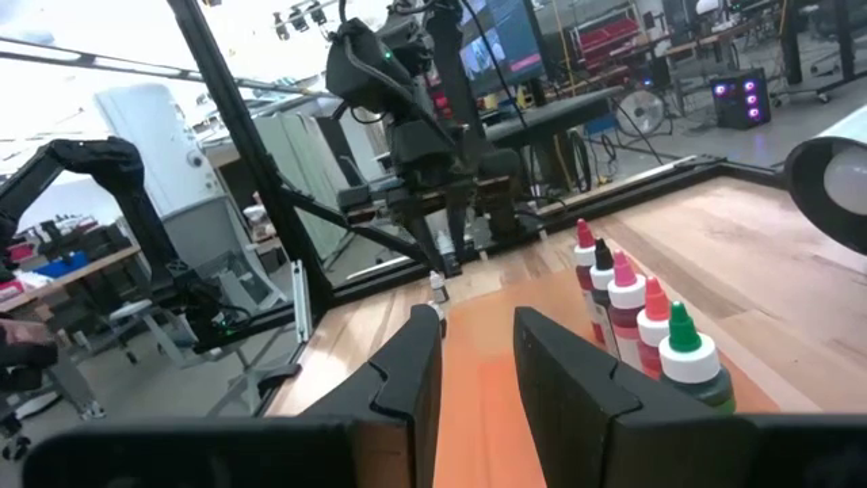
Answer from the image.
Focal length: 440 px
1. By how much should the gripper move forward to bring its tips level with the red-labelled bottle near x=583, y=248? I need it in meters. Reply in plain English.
Along the tool axis, the red-labelled bottle near x=583, y=248 sits beyond the tool tip by 0.28 meters.
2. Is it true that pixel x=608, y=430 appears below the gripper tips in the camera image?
Yes.
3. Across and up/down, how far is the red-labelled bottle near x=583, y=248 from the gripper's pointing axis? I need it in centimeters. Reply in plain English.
The in-plane displacement from the gripper axis to the red-labelled bottle near x=583, y=248 amounts to 12 centimeters right and 9 centimeters down.
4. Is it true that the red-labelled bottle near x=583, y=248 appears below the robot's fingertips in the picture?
No.
